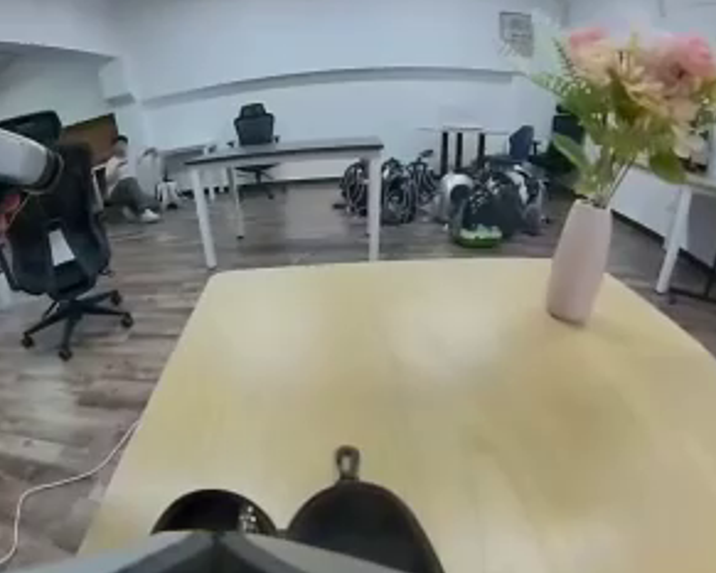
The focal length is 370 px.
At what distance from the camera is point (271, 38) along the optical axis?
4.437 meters

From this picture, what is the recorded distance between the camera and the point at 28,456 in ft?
2.989

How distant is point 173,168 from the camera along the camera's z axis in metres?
4.601

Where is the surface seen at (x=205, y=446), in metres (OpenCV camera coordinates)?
(-0.112, 0.123, 0.249)

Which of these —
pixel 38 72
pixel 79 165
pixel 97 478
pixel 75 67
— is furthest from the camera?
pixel 75 67

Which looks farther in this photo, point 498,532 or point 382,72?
point 382,72

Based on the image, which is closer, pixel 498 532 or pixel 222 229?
pixel 498 532

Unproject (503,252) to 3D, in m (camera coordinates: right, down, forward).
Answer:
(1.140, -0.279, 3.063)

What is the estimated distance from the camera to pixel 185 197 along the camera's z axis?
4.619m

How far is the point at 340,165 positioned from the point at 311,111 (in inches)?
32.22

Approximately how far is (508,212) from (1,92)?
581.6 centimetres

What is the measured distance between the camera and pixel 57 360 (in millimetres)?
1457

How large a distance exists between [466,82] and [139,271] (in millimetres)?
4721

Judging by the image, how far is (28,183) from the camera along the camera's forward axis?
0.144 m

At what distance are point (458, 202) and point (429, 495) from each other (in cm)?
326.7

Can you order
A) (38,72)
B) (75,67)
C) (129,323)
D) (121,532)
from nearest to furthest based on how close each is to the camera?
(121,532)
(129,323)
(38,72)
(75,67)

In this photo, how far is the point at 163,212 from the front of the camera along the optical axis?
4.253 meters

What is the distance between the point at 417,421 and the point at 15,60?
5.835 meters

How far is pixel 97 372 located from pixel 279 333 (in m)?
1.554

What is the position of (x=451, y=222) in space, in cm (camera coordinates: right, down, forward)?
(78.5, -53.2, 327.8)

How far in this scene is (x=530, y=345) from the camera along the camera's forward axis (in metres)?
0.402

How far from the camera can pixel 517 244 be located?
10.649 feet

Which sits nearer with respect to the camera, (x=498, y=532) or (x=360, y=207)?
(x=498, y=532)
